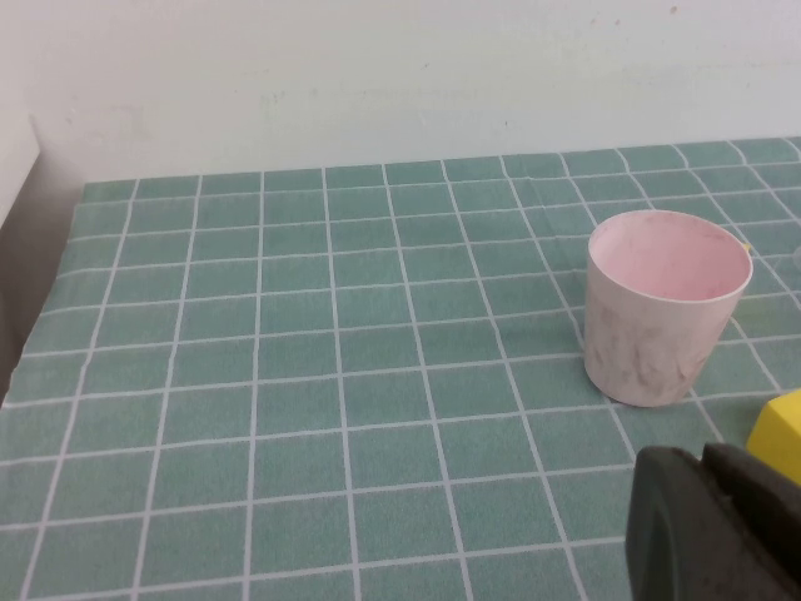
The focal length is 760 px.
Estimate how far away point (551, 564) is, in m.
0.348
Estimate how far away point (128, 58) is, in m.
0.562
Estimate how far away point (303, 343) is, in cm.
46.3
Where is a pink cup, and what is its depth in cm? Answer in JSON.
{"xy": [663, 307], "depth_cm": 36.9}
